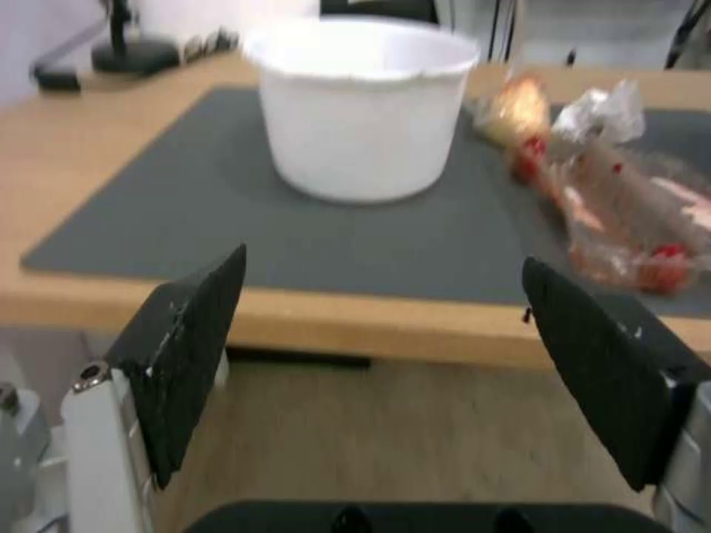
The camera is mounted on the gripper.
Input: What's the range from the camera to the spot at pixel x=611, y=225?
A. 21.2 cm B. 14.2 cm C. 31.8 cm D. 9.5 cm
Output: C.
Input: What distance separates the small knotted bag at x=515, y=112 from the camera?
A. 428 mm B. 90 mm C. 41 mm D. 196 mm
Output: A.
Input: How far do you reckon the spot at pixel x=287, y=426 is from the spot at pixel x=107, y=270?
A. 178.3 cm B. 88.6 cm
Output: B.
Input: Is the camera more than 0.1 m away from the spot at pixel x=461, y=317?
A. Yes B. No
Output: A.
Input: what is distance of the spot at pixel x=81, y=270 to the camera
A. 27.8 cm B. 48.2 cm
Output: A.
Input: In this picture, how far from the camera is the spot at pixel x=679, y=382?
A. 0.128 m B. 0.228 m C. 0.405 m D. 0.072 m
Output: D.
